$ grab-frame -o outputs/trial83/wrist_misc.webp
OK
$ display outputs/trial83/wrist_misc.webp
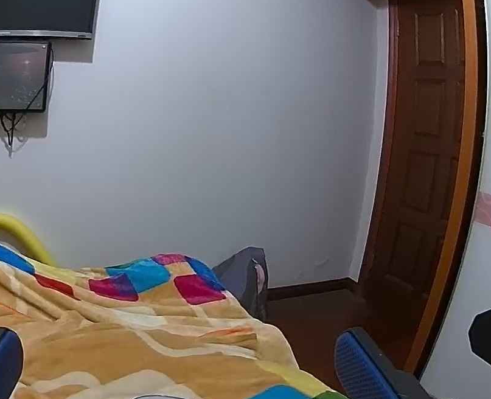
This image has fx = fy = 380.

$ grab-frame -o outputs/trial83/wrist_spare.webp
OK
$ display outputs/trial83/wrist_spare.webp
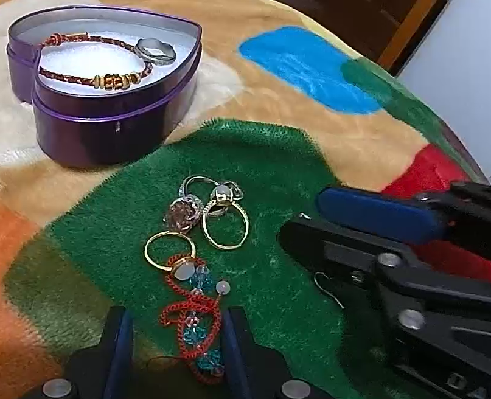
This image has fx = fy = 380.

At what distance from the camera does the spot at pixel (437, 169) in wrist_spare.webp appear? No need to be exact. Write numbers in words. twenty-one centimetres
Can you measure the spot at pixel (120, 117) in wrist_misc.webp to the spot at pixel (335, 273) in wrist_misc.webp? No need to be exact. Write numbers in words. one hundred sixty-five centimetres
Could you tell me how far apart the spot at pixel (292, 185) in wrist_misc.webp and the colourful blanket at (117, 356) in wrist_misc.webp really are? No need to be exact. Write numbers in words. one hundred sixty-three centimetres
